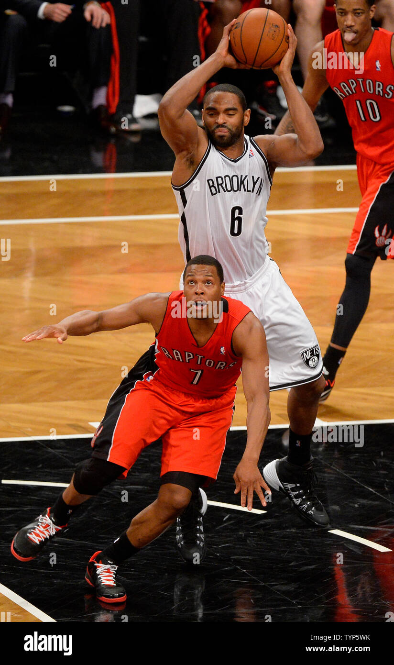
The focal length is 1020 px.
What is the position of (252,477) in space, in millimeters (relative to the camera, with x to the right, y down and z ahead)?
(214, 556, 3893)

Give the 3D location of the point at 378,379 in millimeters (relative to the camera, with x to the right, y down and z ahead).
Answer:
(1142, 293, 6375)

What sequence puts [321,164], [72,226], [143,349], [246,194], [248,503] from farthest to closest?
[321,164] > [72,226] > [143,349] > [246,194] > [248,503]

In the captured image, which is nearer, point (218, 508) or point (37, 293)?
point (218, 508)

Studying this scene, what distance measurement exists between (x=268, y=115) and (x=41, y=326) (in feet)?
17.8

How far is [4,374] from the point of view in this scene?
6.39 meters

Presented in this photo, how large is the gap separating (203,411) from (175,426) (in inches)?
5.4

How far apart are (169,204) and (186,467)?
223 inches

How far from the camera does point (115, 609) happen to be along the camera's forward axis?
13.3 ft

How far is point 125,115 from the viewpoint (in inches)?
448

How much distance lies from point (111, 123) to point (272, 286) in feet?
23.7

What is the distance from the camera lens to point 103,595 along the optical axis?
4.08m

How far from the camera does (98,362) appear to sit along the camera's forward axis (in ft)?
21.6

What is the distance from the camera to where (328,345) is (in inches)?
258

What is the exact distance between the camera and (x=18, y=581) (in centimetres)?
423

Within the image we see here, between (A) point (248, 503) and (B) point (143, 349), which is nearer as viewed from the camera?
(A) point (248, 503)

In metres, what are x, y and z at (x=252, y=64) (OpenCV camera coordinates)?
(0.25, -1.23, 4.66)

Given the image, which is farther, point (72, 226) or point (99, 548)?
point (72, 226)

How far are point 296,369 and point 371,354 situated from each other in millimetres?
2137

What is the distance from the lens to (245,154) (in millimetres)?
4656

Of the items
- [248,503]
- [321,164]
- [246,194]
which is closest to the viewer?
[248,503]

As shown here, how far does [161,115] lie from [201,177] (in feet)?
1.15

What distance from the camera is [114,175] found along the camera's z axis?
404 inches
